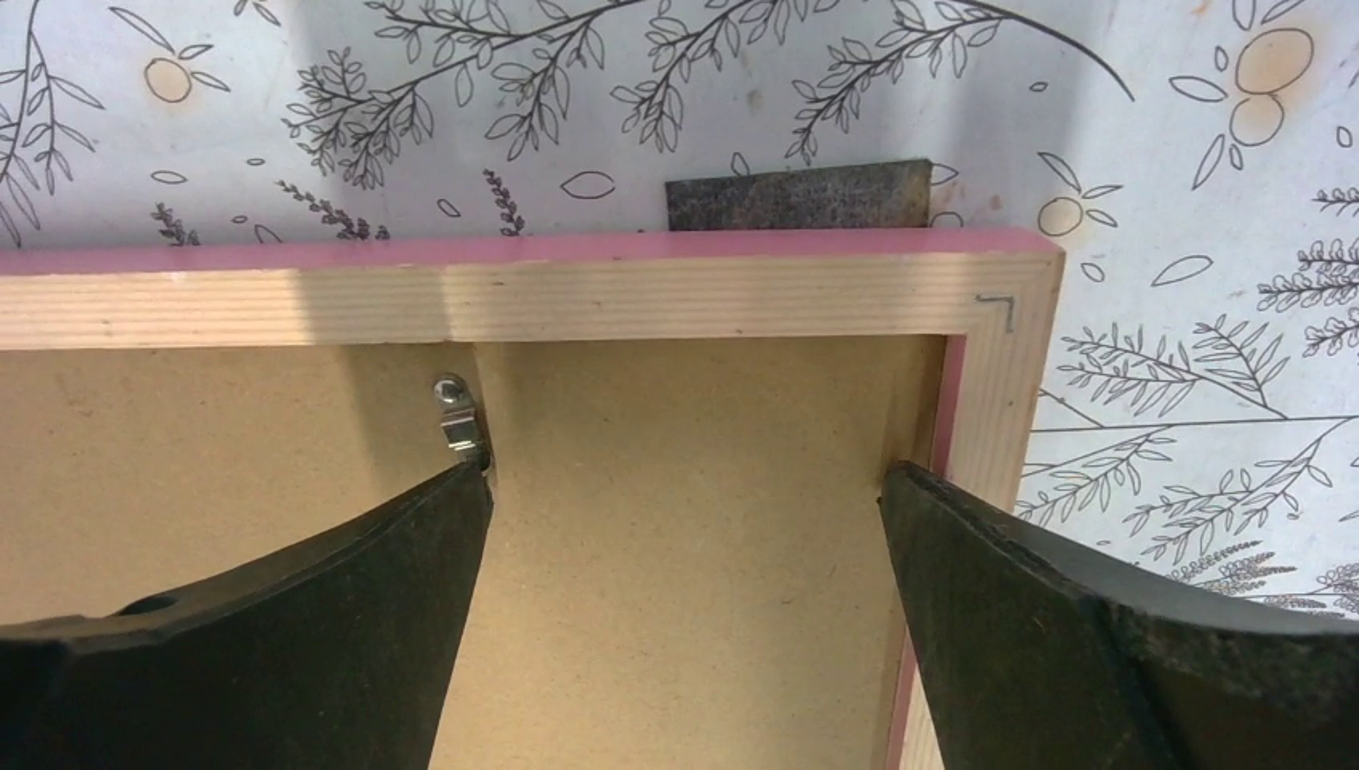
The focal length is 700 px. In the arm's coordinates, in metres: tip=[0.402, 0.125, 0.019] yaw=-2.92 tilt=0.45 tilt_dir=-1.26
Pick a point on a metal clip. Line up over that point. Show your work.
Metal clip: pixel (460, 421)
Going straight down, the gripper lands at: (683, 463)
Gap right in the image ≈ -0.049 m
Gap up in the image ≈ 0.011 m
Image right, in the arm's axes = (cos(yaw), sin(yaw)) = (cos(-2.92), sin(-2.92)) = (-0.976, -0.220)
Image up, in the arm's axes = (-sin(yaw), cos(yaw)) = (0.220, -0.976)
Move = gap right · image right + gap up · image up = -0.049 · (-0.976, -0.220) + 0.011 · (0.220, -0.976) = (0.050, 0.000) m
Goal = tip + move = (0.402, 0.125) + (0.050, 0.000) = (0.452, 0.125) m
Distance to move = √(0.050² + 0.000²) = 0.050 m
Lined up before the move (within 0.02 m)? 0.050 ≥ 0.02, so no
